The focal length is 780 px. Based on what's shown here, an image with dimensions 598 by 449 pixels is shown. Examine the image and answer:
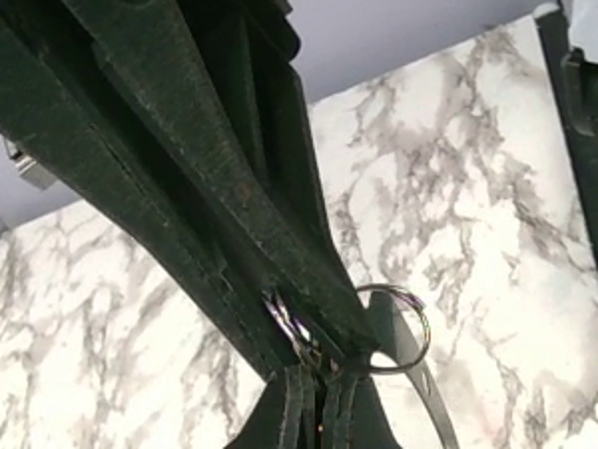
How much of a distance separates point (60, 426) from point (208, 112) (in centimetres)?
67.9

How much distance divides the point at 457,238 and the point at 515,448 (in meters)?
0.195

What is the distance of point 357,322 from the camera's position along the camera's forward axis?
159 mm

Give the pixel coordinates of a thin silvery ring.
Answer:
(397,330)

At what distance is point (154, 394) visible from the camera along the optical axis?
0.711 meters

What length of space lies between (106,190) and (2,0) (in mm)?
35

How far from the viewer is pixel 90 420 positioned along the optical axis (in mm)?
735

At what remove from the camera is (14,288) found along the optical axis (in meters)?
0.945

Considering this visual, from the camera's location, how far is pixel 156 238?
14.8cm

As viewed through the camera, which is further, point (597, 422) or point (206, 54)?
point (597, 422)

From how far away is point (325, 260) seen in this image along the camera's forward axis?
0.158 metres

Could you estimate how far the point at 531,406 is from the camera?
1.685 ft

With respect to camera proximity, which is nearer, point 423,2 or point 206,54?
point 206,54

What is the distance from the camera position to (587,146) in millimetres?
630

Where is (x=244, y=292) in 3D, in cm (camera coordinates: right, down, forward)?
(-1.0, 1.3, 15.0)

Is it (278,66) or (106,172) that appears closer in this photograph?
(106,172)

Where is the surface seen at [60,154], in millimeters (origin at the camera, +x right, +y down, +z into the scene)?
(-42, -12, 145)
